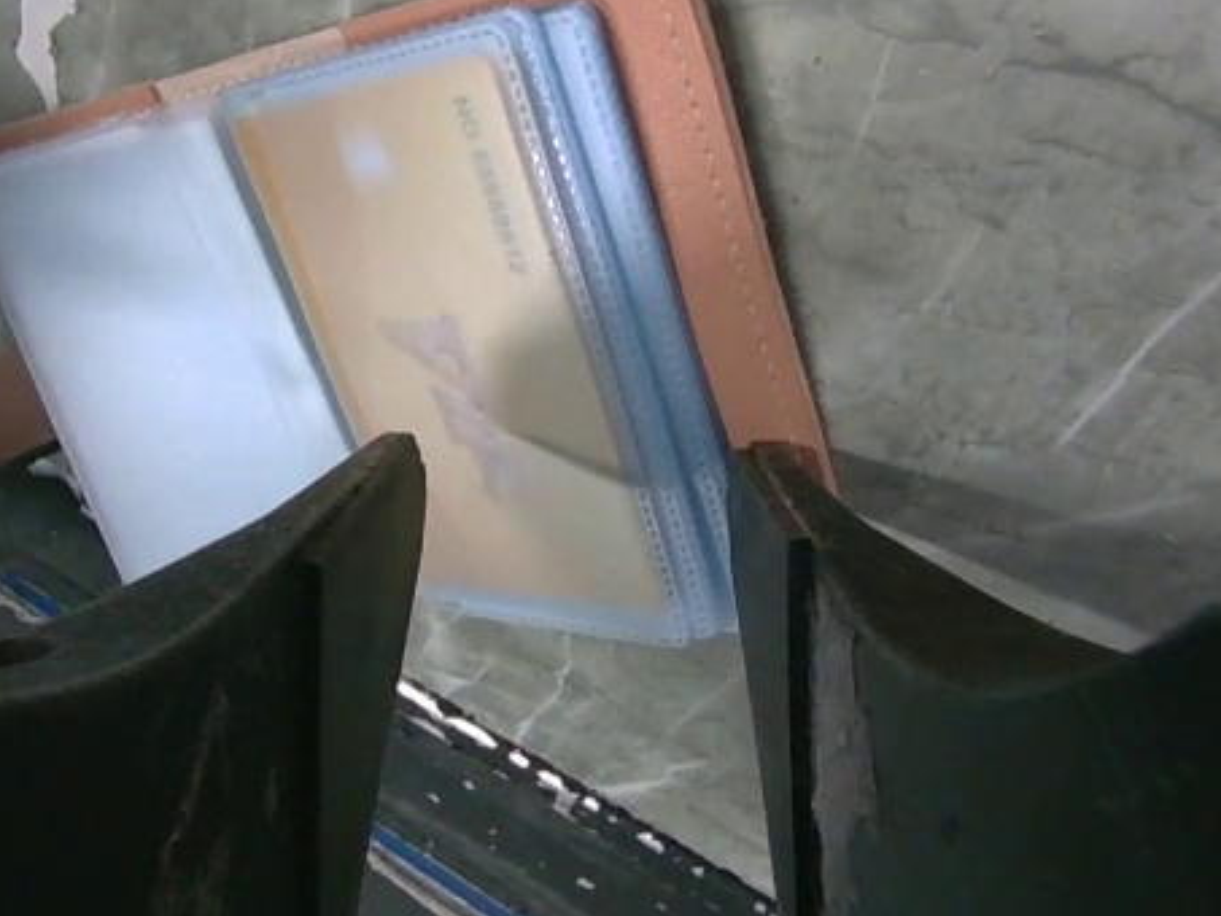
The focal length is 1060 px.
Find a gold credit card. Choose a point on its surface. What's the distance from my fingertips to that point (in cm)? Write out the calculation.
Where the fingertips would meet: pixel (593, 449), depth ~ 14.9 cm
Gold credit card: pixel (394, 189), depth ~ 14.8 cm
Ahead = object depth - fingertip depth = 14.8 - 14.9 = -0.1 cm
Right of the fingertips ~ -2.8 cm
Down from the fingertips ~ -3.6 cm
Straight-line distance = sqrt(ahead**2 + right**2 + down**2) = sqrt((-0.1)**2 + (-2.8)**2 + (-3.6)**2) = 4.6 cm
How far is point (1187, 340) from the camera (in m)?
0.12
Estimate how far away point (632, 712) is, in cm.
19.6
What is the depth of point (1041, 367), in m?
0.13
